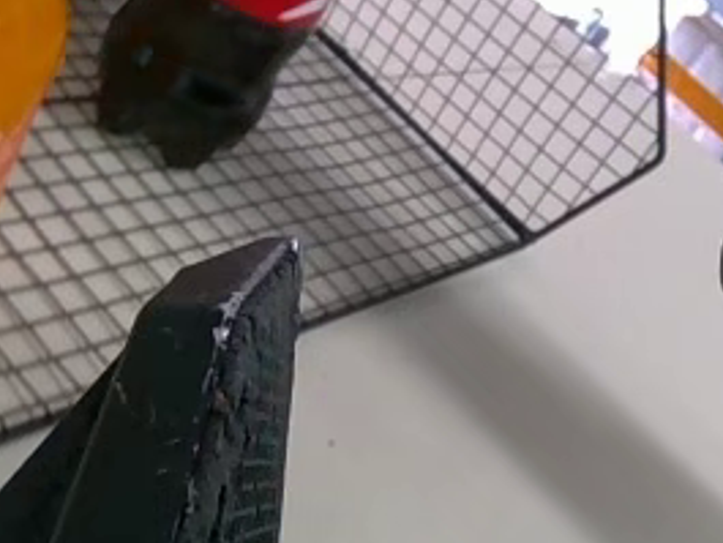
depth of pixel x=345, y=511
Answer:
0.297 m
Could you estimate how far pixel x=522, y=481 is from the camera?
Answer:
0.348 m
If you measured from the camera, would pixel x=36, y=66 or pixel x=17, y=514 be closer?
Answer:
Pixel x=17, y=514
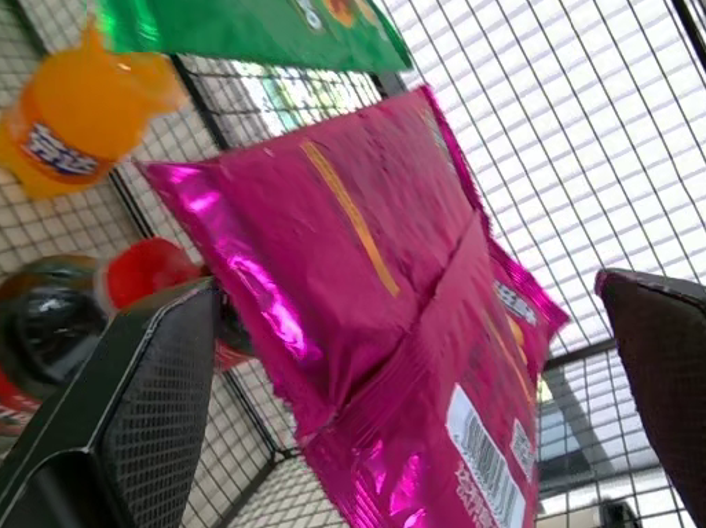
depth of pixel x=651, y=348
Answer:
0.088 m
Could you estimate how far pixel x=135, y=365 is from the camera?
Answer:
0.068 m
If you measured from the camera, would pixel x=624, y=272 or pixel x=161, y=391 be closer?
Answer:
Pixel x=161, y=391
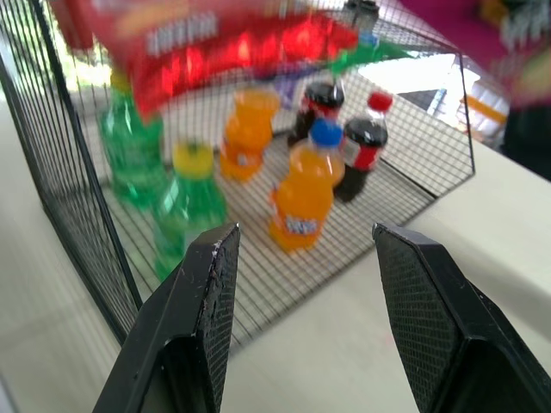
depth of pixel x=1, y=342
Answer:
0.259 m
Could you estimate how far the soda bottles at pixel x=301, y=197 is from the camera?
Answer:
0.337 m
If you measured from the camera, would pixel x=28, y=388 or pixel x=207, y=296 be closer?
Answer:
Pixel x=207, y=296
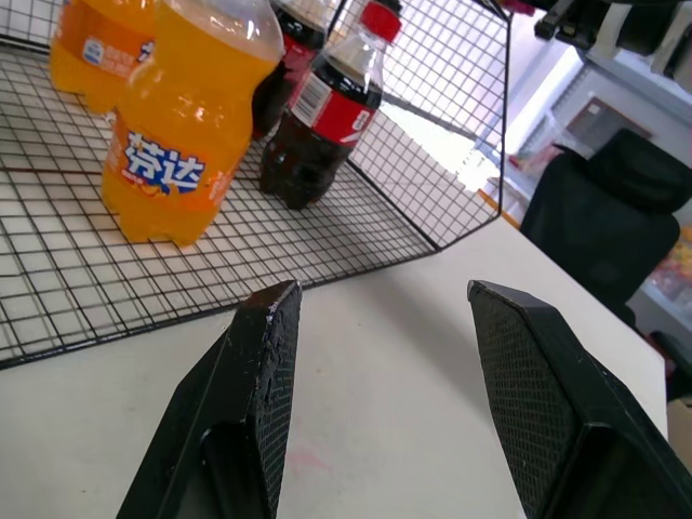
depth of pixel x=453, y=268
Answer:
0.424 m
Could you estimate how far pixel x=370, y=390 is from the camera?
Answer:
0.241 m
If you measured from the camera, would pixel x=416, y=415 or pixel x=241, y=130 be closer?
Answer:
Pixel x=241, y=130
